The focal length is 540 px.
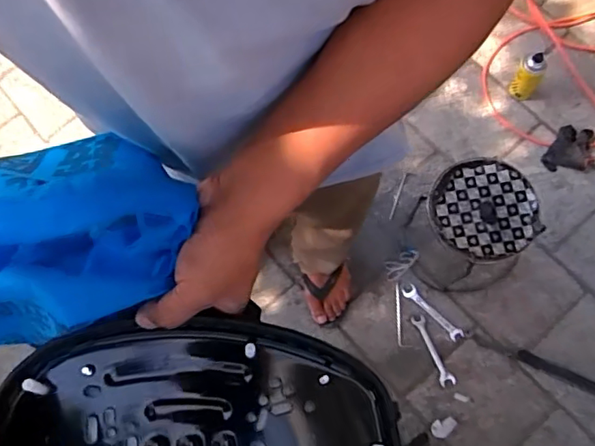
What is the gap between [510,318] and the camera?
1.245 m

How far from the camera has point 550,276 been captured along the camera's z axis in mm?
1287

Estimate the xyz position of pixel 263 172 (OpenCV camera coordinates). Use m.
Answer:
(-0.024, -0.035, 0.387)

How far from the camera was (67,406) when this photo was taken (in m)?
0.428

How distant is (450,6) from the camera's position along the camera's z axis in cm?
33.0

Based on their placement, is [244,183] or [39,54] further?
[244,183]

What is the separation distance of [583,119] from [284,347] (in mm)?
1207

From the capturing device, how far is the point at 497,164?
1.080 meters

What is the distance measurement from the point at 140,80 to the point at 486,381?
44.49 inches

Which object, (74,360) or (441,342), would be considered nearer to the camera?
(74,360)

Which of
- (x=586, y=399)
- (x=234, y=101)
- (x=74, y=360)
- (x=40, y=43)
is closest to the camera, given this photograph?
(x=40, y=43)

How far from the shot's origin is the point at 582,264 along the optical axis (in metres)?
1.295

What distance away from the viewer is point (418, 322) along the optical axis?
50.55 inches

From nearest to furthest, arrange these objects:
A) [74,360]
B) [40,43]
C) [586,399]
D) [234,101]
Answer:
[40,43]
[234,101]
[74,360]
[586,399]

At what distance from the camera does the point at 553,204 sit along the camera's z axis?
1.339m

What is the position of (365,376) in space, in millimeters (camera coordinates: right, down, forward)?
(56, 127, 448)

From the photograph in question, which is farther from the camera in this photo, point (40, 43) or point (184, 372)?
point (184, 372)

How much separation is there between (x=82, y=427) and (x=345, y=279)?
890mm

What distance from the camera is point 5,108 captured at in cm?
161.2

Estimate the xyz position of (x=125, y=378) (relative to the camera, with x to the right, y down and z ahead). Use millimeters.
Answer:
(-137, 125, 439)

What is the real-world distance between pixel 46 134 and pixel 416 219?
101.0 cm

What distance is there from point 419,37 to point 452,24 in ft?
0.068

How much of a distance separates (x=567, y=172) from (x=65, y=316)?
126.3 centimetres
